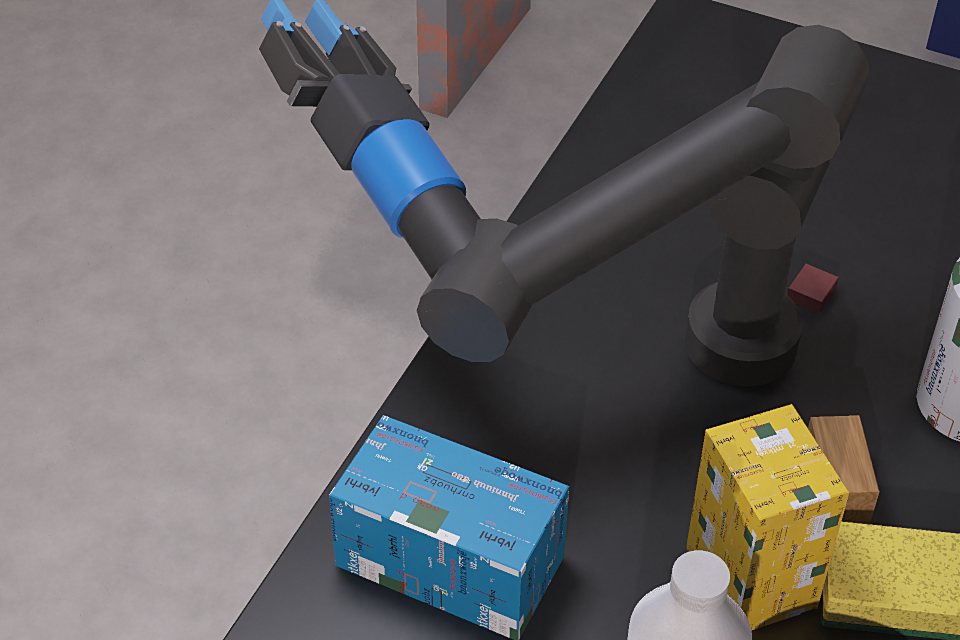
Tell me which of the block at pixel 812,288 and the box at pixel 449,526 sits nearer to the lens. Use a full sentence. Checking the block at pixel 812,288 against the box at pixel 449,526, the one with less depth is the box.
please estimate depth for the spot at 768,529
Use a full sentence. From the viewpoint of this photo, the spot at 768,529 is 98.8 centimeters away.
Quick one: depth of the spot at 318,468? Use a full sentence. The distance from the camera to the spot at 318,468 is 200.1 centimeters.
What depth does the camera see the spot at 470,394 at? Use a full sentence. The spot at 470,394 appears at a camera distance of 120.3 centimeters.
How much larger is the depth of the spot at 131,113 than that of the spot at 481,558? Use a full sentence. In this image, the spot at 131,113 is behind the spot at 481,558 by roughly 142.1 centimeters.
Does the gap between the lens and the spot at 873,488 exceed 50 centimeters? Yes.
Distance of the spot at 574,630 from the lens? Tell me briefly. The spot at 574,630 is at a depth of 107.0 centimeters.
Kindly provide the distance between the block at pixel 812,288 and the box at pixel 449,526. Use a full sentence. From the block at pixel 812,288 to the box at pixel 449,526 it is 38.1 centimeters.
